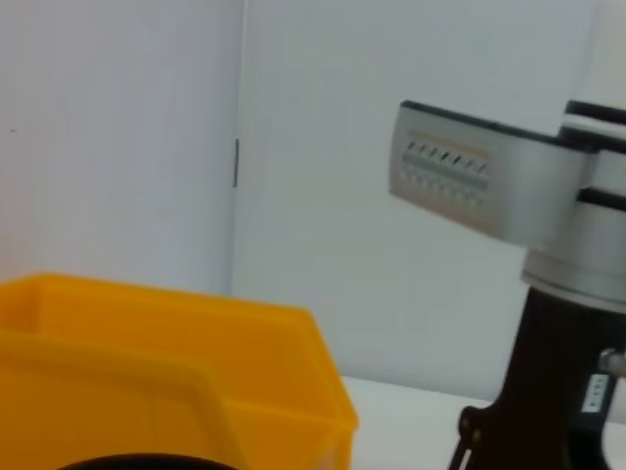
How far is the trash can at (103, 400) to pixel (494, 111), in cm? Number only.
45.8
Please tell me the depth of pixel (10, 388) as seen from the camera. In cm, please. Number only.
44.4
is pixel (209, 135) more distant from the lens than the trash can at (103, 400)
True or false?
True.
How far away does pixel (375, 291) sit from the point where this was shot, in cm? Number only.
82.6
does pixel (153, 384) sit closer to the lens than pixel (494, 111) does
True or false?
True.
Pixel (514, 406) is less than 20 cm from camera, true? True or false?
False.
